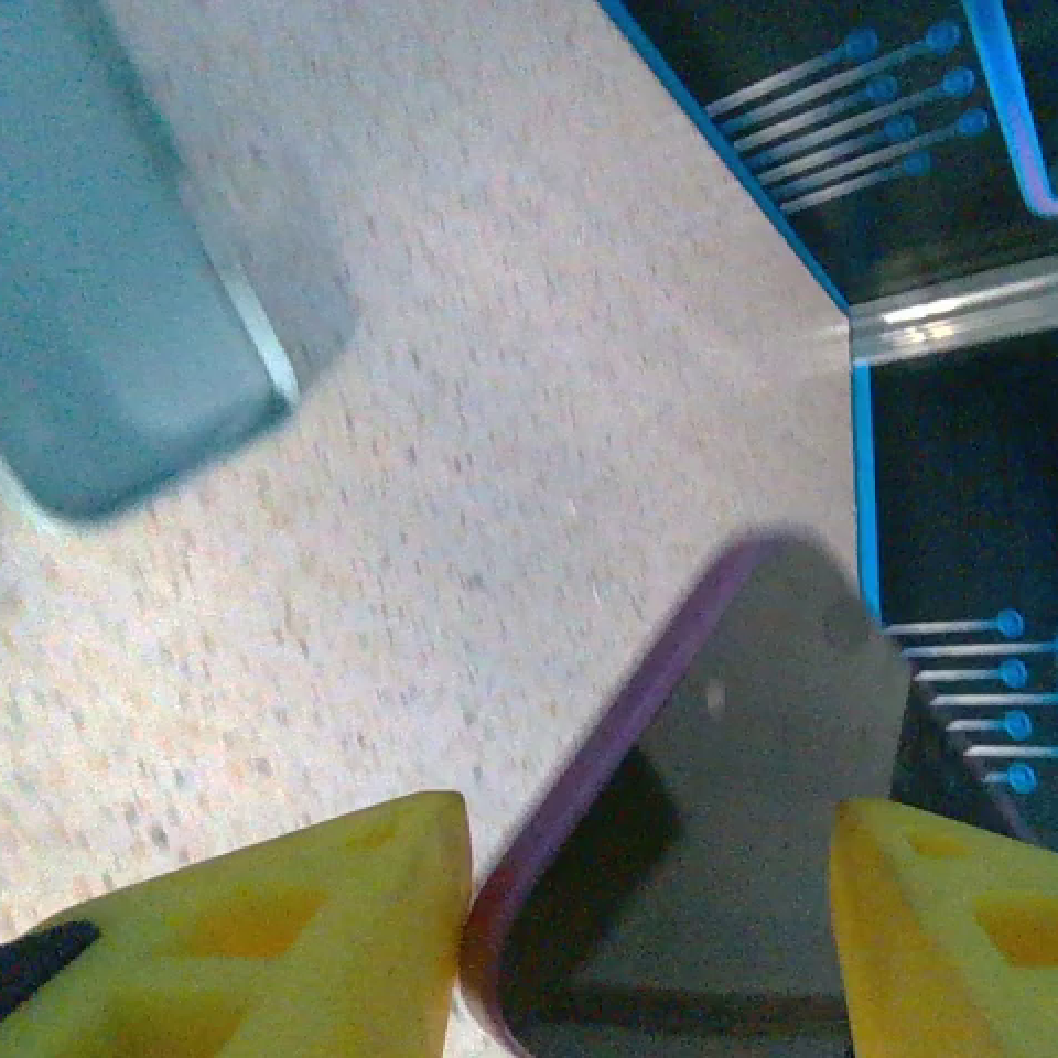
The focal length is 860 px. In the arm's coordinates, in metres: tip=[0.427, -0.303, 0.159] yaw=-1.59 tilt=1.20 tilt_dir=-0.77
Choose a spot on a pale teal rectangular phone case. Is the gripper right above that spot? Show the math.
Pale teal rectangular phone case: pixel (87, 241)
Going straight down, the gripper lands at: (643, 842)
Offset right in the picture ≈ -0.007 m
Offset up in the picture ≈ 0.119 m
Picture right, in the arm's axes = (cos(yaw), sin(yaw)) = (cos(-1.59), sin(-1.59)) = (-0.019, -1.000)
Picture up, in the arm's axes = (-sin(yaw), cos(yaw)) = (1.000, -0.019)
Move = offset right * picture right + offset up * picture up = -0.007 * (-0.019, -1.000) + 0.119 * (1.000, -0.019) = (0.119, 0.005) m
Goal = tip + move = (0.427, -0.303) + (0.119, 0.005) = (0.546, -0.298) m
Length of the move = sqrt(0.119^2 + 0.005^2) = 0.119 m
Lined up (within 0.02 m)? 0.119 >= 0.02, so no
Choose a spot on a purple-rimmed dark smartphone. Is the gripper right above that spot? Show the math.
Purple-rimmed dark smartphone: pixel (748, 772)
Going straight down, the gripper lands at: (643, 842)
Offset right in the picture ≈ 0.016 m
Offset up in the picture ≈ 0.008 m
Picture right, in the arm's axes = (cos(yaw), sin(yaw)) = (cos(-1.59), sin(-1.59)) = (-0.019, -1.000)
Picture up, in the arm's axes = (-sin(yaw), cos(yaw)) = (1.000, -0.019)
Move = offset right * picture right + offset up * picture up = 0.016 * (-0.019, -1.000) + 0.008 * (1.000, -0.019) = (0.008, -0.016) m
Goal = tip + move = (0.427, -0.303) + (0.008, -0.016) = (0.435, -0.319) m
Length of the move = sqrt(0.008^2 + (-0.016)^2) = 0.018 m
Lined up (within 0.02 m)? 0.018 < 0.02, so yes
